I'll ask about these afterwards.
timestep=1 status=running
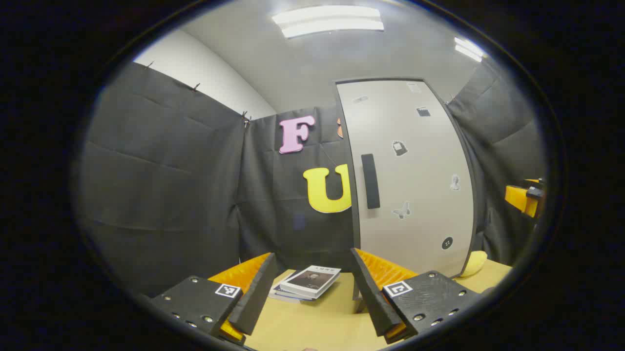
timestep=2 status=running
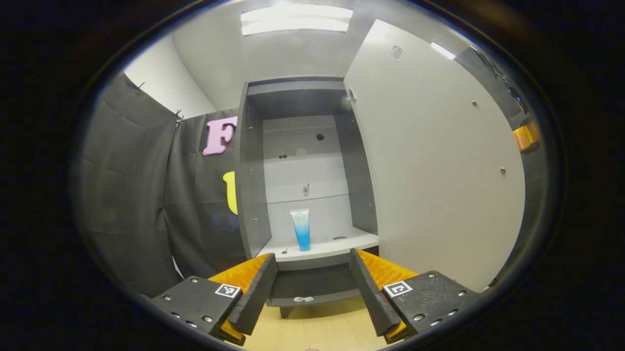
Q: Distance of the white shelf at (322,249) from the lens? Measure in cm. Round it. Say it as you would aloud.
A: Forty-one centimetres
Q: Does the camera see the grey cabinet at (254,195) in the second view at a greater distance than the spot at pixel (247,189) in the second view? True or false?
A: True
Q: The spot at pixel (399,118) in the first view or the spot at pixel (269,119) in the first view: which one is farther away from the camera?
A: The spot at pixel (269,119) in the first view
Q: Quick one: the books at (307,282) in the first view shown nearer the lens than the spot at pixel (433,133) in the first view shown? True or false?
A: False
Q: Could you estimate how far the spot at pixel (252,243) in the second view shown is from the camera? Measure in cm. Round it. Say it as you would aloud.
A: Thirty-eight centimetres
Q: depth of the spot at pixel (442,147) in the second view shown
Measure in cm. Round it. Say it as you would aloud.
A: Seventeen centimetres
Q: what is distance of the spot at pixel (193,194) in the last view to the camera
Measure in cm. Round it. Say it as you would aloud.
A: Eighty-four centimetres
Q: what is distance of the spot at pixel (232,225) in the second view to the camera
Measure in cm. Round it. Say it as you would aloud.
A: Eighty-four centimetres
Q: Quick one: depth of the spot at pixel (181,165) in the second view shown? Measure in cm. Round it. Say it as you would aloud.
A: Eighty-six centimetres
